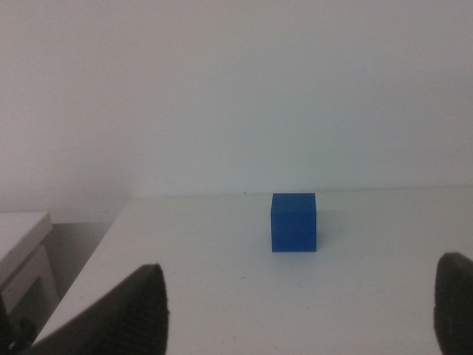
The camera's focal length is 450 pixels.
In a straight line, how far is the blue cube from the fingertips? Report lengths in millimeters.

Distance is 362 millimetres.

